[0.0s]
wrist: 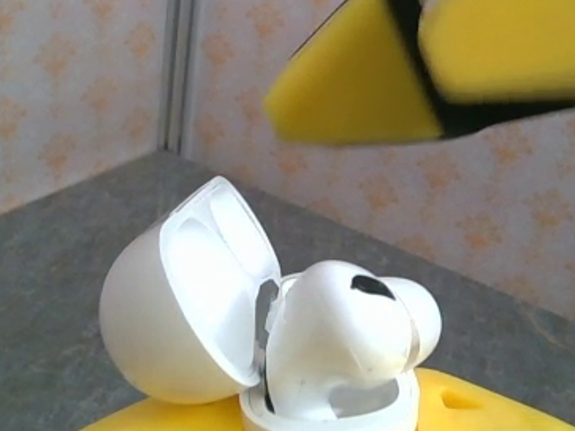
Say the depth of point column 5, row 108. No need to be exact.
709 mm

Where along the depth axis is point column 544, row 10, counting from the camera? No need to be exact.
97 mm

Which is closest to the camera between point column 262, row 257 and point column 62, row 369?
Point column 262, row 257

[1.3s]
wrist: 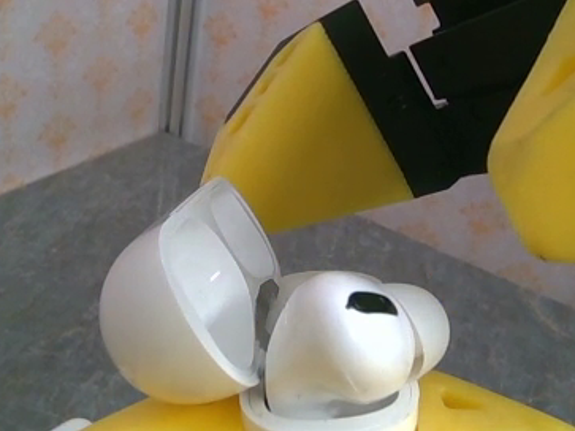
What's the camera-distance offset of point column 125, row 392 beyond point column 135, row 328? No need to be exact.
441 mm

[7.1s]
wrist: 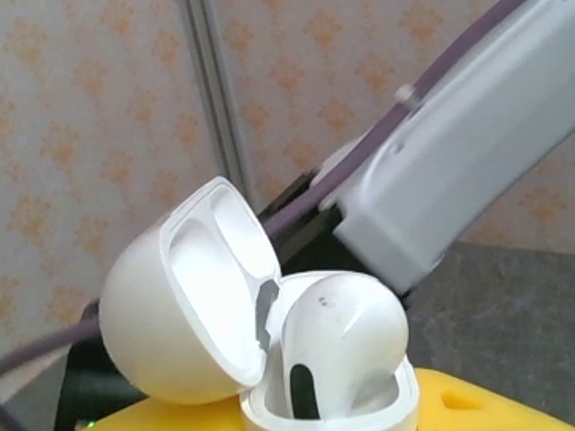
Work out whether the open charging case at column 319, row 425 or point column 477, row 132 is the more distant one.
Point column 477, row 132

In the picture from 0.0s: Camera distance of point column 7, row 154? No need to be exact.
735 mm

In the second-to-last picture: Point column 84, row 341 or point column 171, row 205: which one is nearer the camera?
Point column 84, row 341

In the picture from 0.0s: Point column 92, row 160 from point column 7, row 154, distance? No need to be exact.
140 mm

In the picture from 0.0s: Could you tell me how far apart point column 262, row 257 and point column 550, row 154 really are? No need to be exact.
685 mm

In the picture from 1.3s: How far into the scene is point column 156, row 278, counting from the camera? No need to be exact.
66 mm

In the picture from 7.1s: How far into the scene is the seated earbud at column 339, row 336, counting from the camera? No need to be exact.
72 mm

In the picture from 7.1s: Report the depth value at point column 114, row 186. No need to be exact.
842 mm

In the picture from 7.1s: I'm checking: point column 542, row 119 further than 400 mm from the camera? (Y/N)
N

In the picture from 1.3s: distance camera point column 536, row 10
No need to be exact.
137 mm

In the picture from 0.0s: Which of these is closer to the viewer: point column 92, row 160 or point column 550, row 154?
Point column 550, row 154

